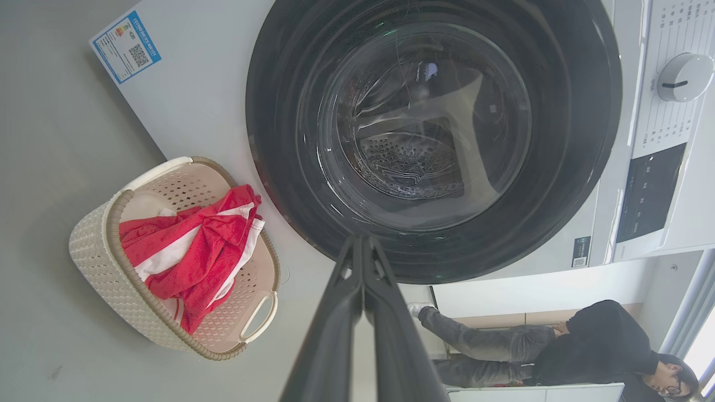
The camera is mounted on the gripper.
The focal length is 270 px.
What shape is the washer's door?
The washer's door is round.

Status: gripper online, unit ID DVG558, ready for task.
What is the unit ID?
The unit ID is DVG558.

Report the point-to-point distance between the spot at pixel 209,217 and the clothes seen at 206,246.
about 3.4 cm

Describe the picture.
A gripper points at a front-loading washing machine, with red and white fabric in a beige basket beside it and a person in dark clothes in the background.

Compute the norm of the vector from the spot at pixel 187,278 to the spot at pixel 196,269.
about 1.2 cm

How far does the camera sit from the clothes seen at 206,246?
about 30.7 cm

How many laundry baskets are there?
Just one

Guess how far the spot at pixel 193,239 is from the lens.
about 30.0 cm

